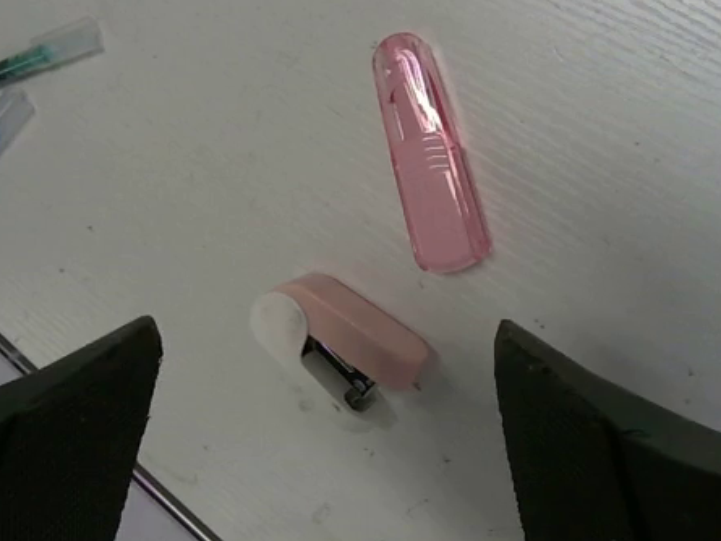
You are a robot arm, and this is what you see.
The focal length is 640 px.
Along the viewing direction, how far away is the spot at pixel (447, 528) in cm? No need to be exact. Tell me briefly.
26cm, roughly.

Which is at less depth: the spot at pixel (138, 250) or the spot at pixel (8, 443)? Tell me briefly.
It's the spot at pixel (8, 443).

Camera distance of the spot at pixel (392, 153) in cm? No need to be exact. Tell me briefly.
Approximately 23cm.

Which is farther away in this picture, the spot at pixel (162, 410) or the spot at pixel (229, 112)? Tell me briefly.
The spot at pixel (162, 410) is the more distant one.

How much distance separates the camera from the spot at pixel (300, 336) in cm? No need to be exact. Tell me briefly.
About 24cm from the camera.

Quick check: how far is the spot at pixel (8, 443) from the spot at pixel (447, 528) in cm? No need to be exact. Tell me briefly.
Approximately 21cm.

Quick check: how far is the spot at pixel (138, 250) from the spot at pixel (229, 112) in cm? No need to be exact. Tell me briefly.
It's about 9cm.

